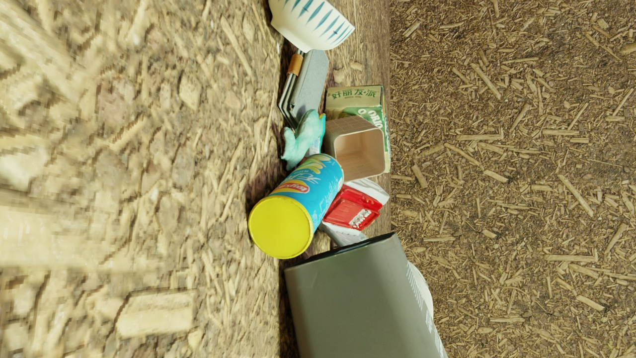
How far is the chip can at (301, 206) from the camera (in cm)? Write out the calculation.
Edge pixels: (340, 165), (258, 247)
True span across the view ≈ 14.7 cm
Span in the image = √((340 − 258)² + (247 − 165)²) = 116 px
Focal length ≈ 460 px
Depth = focal length × true span ÷ span in the image = 460 × 14.7 ÷ 116 = 58.3 cm
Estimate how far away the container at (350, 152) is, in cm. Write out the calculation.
Edge pixels: (354, 115), (354, 179)
True span across the view ≈ 11.7 cm
Span in the image = 179 − 115 = 64 px
Depth = focal length × true span ÷ span in the image = 460 × 11.7 ÷ 64 = 84.1 cm
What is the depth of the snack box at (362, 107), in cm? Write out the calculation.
Edge pixels: (383, 88), (383, 172)
True span across the view ≈ 17.9 cm
Span in the image = 172 − 88 = 84 px
Depth = focal length × true span ÷ span in the image = 460 × 17.9 ÷ 84 = 98.0 cm
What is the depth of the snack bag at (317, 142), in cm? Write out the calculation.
Edge pixels: (309, 111), (308, 156)
True span across the view ≈ 7.0 cm
Span in the image = √((309 − 308)² + (156 − 111)²) = 45 px
Depth = focal length × true span ÷ span in the image = 460 × 7.0 ÷ 45 = 71.6 cm
